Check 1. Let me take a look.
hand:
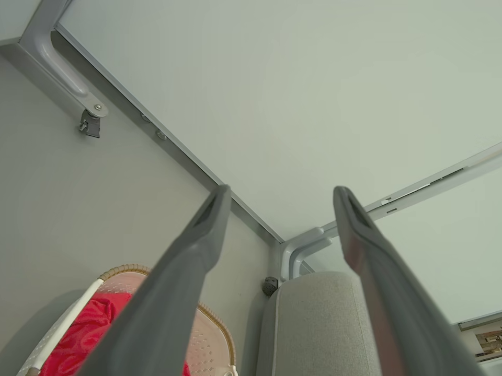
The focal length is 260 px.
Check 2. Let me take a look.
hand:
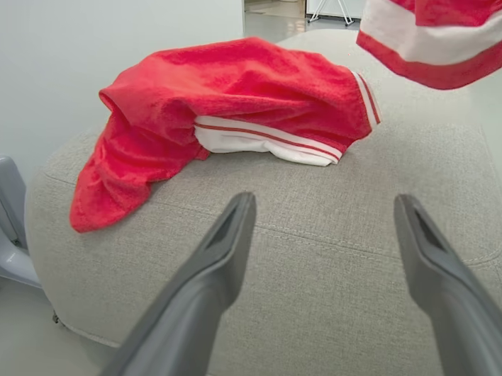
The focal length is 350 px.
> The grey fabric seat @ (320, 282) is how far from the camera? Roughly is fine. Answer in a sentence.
Looking through the camera, the grey fabric seat @ (320, 282) is about 0.29 metres away.
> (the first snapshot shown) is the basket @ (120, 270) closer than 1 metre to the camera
Yes.
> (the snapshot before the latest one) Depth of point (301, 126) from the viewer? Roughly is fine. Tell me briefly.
The distance from the camera to point (301, 126) is 0.69 metres.
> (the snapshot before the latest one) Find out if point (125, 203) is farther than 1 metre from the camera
No.
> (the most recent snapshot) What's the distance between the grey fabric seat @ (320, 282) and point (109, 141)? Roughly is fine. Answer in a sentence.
In the real scene, the grey fabric seat @ (320, 282) and point (109, 141) are separated by 0.24 metres, point to point.
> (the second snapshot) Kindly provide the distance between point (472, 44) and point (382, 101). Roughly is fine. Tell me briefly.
The Euclidean distance from point (472, 44) to point (382, 101) measures 0.26 metres.
